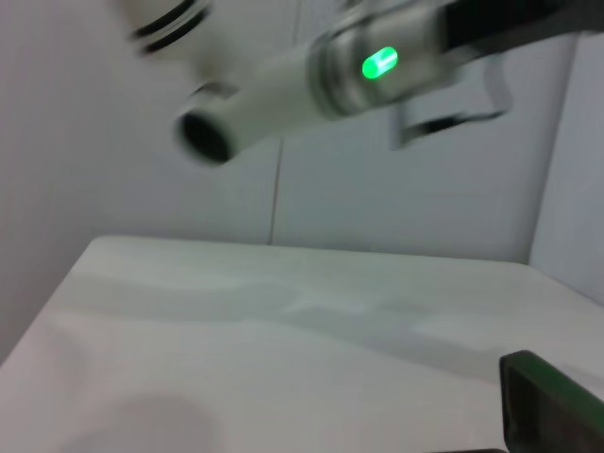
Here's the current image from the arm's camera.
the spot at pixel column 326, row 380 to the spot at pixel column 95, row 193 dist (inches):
16.1
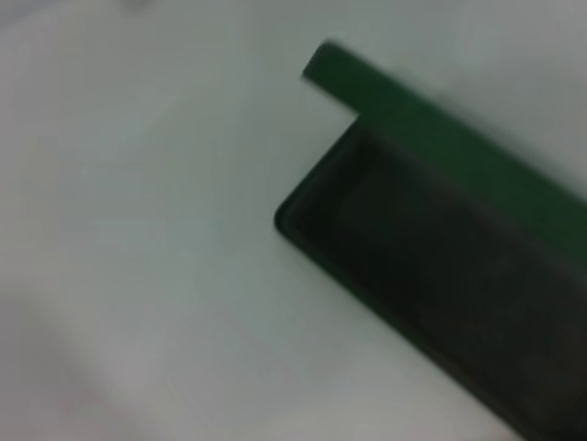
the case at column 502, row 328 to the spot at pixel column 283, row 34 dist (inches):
6.6
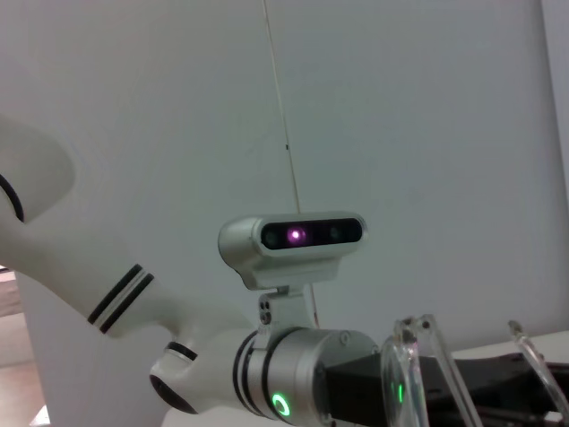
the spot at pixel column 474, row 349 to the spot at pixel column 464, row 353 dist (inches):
0.8
